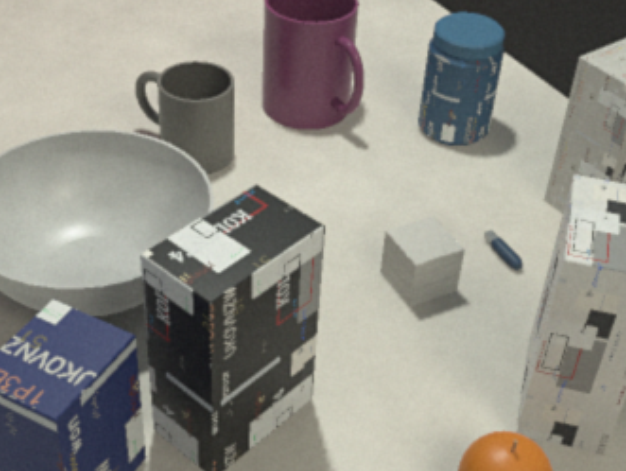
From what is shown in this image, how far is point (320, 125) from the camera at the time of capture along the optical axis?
99.5 cm

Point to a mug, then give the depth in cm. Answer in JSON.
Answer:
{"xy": [311, 53], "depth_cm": 94.1}

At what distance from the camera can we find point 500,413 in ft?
2.41

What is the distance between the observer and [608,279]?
616 mm

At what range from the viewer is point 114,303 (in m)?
0.73

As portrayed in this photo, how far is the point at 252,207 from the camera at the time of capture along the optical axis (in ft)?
2.10

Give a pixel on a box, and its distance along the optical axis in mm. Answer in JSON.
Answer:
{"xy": [594, 313], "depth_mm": 634}

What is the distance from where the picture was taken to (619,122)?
2.702ft

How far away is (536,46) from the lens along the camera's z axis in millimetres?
2597

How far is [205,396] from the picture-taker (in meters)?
0.63
